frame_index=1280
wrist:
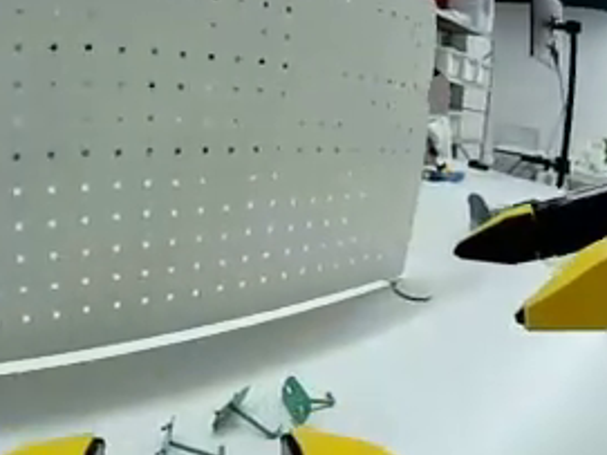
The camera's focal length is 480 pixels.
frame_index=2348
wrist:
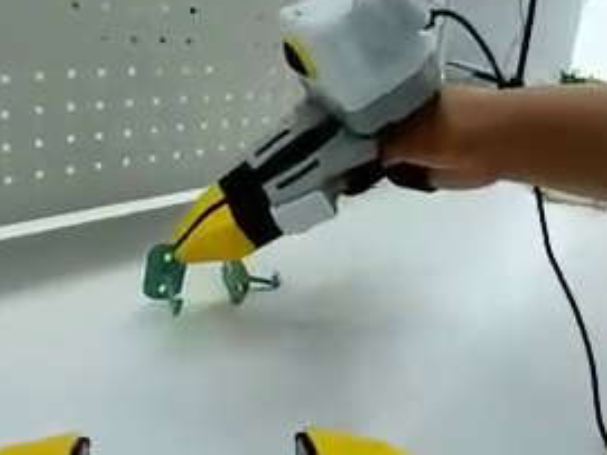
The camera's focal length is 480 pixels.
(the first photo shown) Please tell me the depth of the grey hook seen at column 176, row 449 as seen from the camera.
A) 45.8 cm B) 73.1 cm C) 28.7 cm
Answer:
C)
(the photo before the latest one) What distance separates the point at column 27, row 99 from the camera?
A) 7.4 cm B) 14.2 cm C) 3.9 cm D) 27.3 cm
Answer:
D)
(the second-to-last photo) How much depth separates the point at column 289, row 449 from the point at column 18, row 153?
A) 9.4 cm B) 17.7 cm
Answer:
B)
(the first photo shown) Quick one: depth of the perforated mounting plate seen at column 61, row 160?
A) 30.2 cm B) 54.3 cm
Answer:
A)
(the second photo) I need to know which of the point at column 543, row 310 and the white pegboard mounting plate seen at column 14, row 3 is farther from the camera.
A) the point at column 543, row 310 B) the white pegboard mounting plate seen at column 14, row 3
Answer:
A)
